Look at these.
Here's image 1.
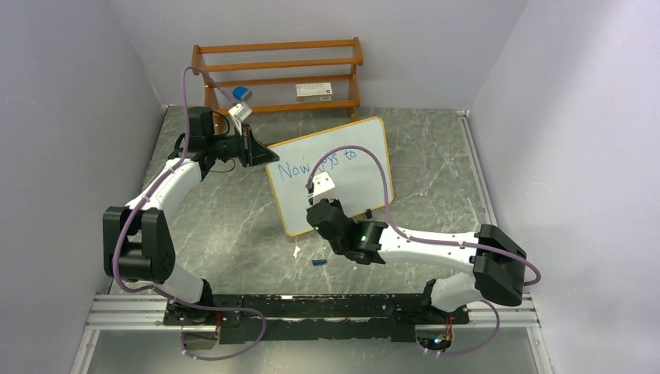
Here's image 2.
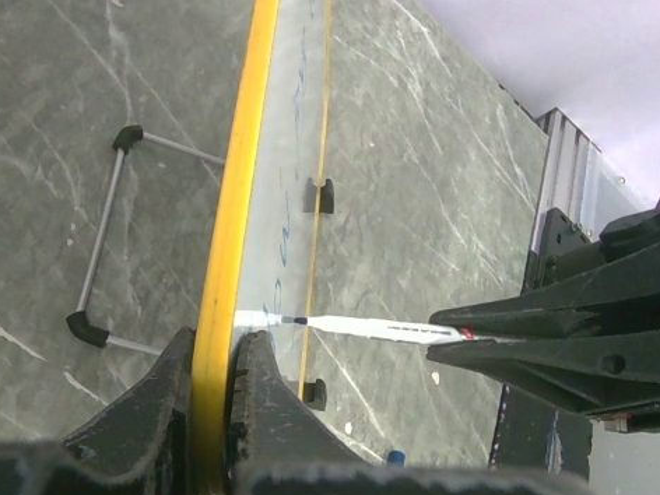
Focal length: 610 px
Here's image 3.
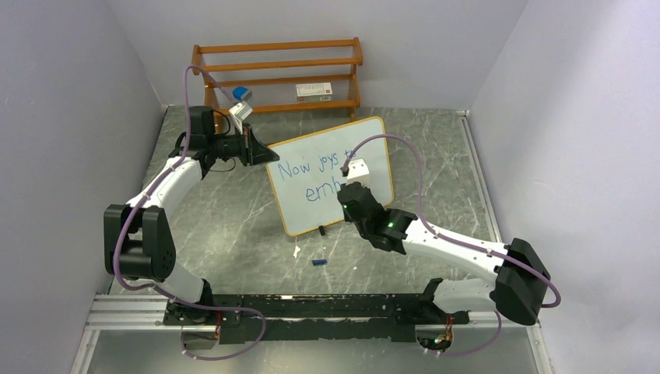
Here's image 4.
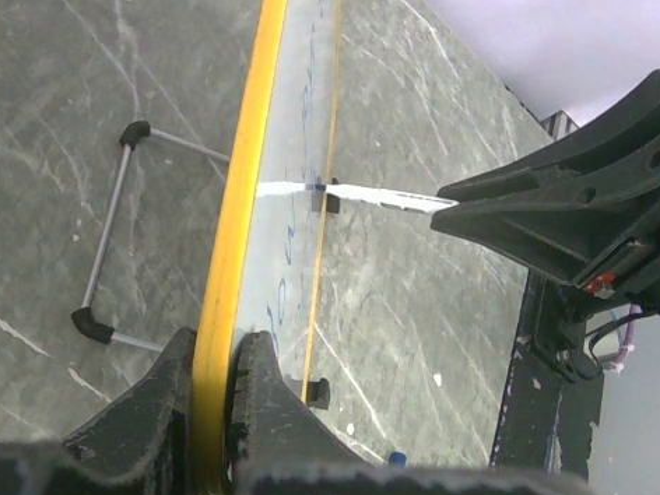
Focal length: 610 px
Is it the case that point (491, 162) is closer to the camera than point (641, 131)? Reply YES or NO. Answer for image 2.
YES
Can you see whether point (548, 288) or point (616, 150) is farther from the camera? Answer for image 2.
Point (616, 150)
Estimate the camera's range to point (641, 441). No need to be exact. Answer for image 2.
65 centimeters
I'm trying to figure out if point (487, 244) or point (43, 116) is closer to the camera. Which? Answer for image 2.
Point (43, 116)
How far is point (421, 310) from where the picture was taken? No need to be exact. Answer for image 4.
52 centimeters
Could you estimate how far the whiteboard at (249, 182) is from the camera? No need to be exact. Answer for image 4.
13 centimeters
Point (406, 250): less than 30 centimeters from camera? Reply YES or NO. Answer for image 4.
NO
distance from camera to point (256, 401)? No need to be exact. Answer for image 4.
9 centimeters
